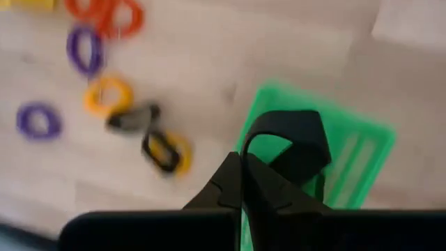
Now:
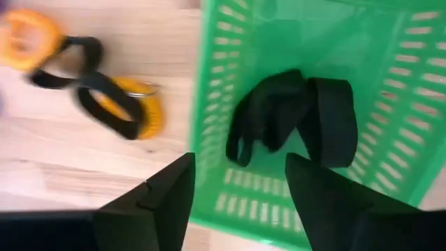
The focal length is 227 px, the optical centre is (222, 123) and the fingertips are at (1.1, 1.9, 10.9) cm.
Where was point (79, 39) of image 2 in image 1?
[146, 104]
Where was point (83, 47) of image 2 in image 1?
[149, 110]
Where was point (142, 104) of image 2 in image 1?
[179, 152]
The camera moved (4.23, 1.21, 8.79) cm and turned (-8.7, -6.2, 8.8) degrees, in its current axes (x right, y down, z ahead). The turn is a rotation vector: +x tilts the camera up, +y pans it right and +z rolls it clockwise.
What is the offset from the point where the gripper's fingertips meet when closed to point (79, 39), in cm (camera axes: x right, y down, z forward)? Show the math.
Match in image 1: (146, 104)
Lens distortion: small
Without the rotation = (146, 104) rotated by (8.7, 6.2, -8.8) degrees = (167, 80)
Disparity in x = 167 - 79 = 88 px
Pixels from centre = 167 - 222 = -55 px
Depth = (focal length × move right - pixels from centre × move ahead) / disparity = (227 × 4.23 - (-55) × 8.79) / 88 = (960.21 - (-483.45)) / 88 = 1443.66 / 88 = 16.4 cm
Right of the camera = (x - centre x) × depth / focal length = (79 - 222) × 16.4 / 227 = -10.3 cm
Down from the camera = (y - centre y) × depth / focal length = (39 - 123) × 16.4 / 227 = -6.1 cm
From the fingertips = (right, down, depth) - fingertips = (-10.3, -6.1, 16.4) - (1.1, 1.9, 10.9) = (-11.4, -8.0, 5.5) cm
Would the fingertips close on that exact spot? no
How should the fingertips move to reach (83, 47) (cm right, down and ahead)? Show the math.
Match in image 1: (149, 110)
Lens distortion: small
Without the rotation = (149, 110) rotated by (8.7, 6.2, -8.8) degrees = (171, 85)
Disparity in x = 171 - 83 = 88 px
Pixels from centre = 171 - 222 = -51 px
Depth = (focal length × move right - pixels from centre × move ahead) / disparity = (227 × 4.23 - (-51) × 8.79) / 88 = (960.21 - (-448.29)) / 88 = 1408.5 / 88 = 16.0 cm
Right of the camera ≈ -9.9 cm
Down from the camera ≈ -5.5 cm
From the fingertips = (right, down, depth) - fingertips = (-9.9, -5.5, 16.0) - (1.1, 1.9, 10.9) = (-11.0, -7.4, 5.1) cm
Would the fingertips close on that exact spot? no
